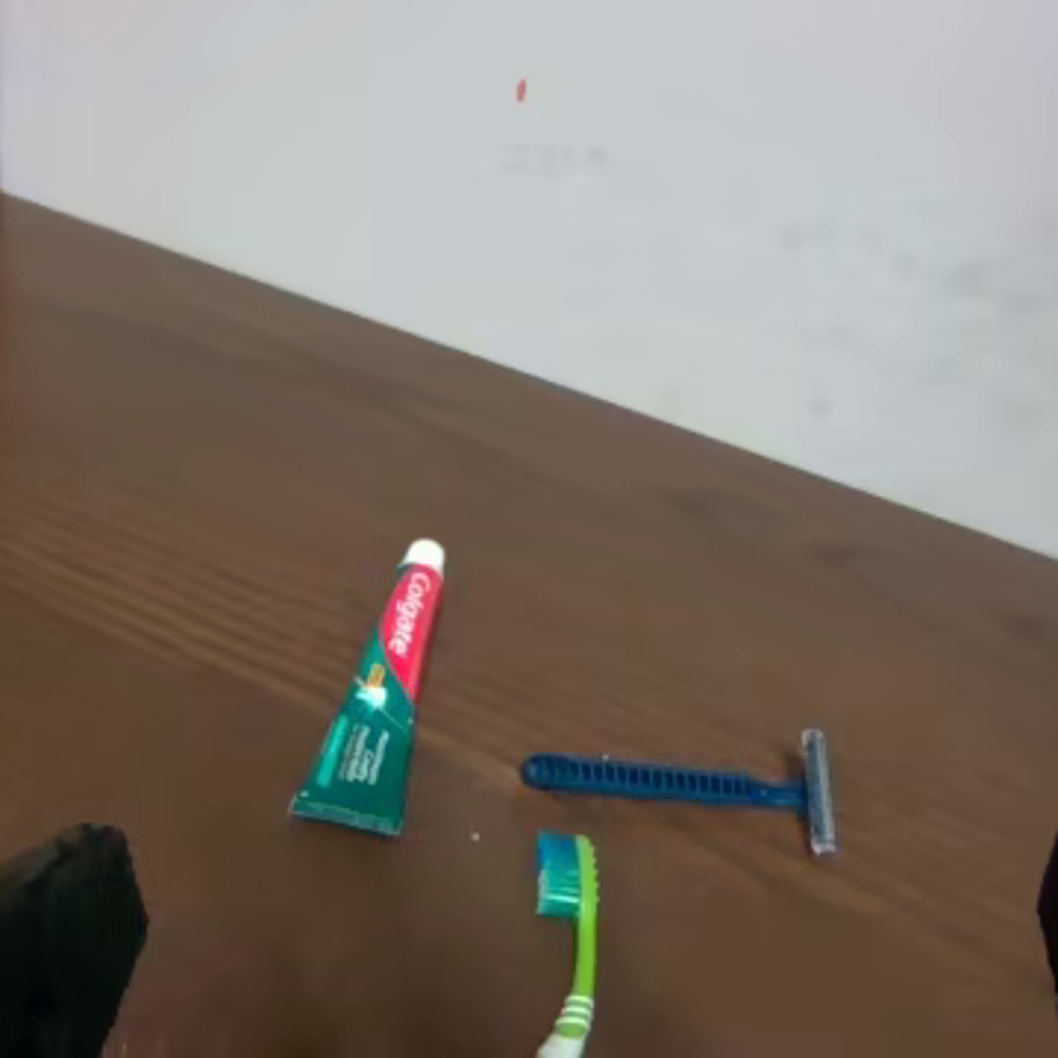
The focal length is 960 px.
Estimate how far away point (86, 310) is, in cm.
55.2
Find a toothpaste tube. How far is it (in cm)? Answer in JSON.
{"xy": [348, 794], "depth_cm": 29.6}
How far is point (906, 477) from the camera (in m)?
0.604
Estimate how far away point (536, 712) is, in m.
0.364
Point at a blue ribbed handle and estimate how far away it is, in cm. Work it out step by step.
Position in the image: (603, 777)
Edges: (521, 769), (802, 796)
Size in pixels = sqrt((802 - 521)^2 + (796 - 769)^2) = 282 px
Real size ≈ 10.6 cm
Depth = focal length * real size / size in pixels = 960 * 10.6 / 282 = 36.1 cm
